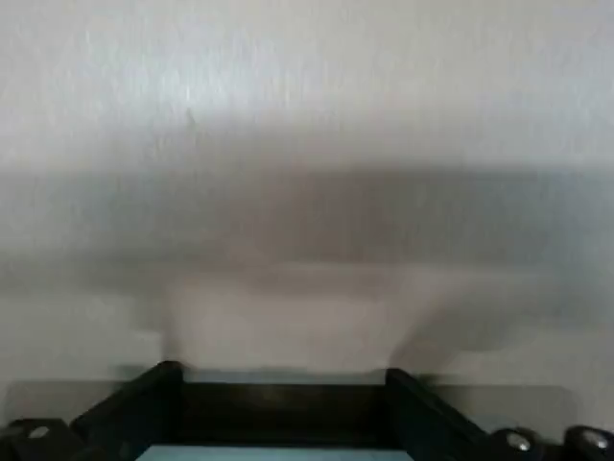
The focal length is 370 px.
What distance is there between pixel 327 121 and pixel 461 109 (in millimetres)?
42

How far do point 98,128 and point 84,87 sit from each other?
1.3 cm

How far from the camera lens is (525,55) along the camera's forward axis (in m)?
0.111

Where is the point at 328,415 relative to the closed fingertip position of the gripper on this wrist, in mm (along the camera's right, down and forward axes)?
(15, 14, -22)

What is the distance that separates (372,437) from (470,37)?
0.446ft

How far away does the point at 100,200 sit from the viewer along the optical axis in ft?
0.407

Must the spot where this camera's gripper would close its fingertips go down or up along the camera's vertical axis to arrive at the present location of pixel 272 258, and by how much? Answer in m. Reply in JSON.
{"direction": "up", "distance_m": 0.043}

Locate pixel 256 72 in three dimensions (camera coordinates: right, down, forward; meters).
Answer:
(-0.016, -0.051, 0.115)

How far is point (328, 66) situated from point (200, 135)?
4.6 centimetres

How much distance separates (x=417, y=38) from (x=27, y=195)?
0.136 m

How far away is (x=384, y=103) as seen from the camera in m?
0.115

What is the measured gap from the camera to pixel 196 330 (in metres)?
0.132

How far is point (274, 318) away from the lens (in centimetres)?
13.0

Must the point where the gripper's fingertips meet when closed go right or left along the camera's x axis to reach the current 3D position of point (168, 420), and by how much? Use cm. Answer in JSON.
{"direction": "left", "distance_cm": 4.2}

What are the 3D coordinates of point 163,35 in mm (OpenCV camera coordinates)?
(-45, -62, 114)

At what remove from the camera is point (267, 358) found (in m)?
0.133

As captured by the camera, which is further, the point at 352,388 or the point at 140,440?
the point at 352,388

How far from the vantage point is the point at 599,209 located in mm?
119

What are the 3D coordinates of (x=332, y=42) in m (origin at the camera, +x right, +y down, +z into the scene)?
(0.007, -0.059, 0.113)

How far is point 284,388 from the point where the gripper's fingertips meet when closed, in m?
0.022

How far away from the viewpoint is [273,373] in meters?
0.134

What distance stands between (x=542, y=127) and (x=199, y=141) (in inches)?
4.25

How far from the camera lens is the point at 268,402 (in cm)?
13.4
